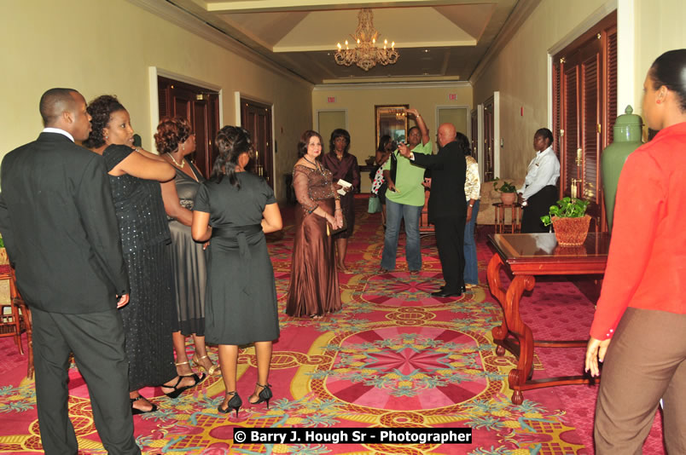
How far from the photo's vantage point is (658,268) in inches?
67.4

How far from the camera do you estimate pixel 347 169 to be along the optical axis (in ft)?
23.2

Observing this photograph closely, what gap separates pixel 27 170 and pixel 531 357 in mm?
2750

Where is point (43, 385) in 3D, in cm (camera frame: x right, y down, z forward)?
(-127, 67, 249)

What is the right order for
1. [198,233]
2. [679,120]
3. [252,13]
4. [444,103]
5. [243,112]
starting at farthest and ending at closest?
[444,103], [243,112], [252,13], [198,233], [679,120]

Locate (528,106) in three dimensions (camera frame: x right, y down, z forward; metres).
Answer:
(2.71, -1.78, 8.57)

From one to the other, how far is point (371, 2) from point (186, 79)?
2927mm

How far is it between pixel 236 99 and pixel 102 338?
9.22 meters

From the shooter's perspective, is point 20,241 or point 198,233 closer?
point 20,241

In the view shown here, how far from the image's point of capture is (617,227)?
172cm

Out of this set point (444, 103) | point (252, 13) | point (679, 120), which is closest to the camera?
point (679, 120)

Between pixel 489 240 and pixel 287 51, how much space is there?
967cm

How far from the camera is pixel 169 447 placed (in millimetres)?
2861

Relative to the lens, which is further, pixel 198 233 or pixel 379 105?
pixel 379 105

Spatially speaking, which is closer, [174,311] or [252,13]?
[174,311]

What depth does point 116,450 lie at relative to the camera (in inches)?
97.5

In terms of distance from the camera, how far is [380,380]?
3695 millimetres

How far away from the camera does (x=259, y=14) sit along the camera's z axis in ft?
32.7

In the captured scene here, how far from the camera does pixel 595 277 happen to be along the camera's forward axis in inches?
207

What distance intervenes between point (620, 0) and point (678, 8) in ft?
2.85

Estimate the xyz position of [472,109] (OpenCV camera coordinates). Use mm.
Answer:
(4073, -3723, 18469)

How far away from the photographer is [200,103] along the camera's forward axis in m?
9.44

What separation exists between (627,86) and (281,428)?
372 centimetres
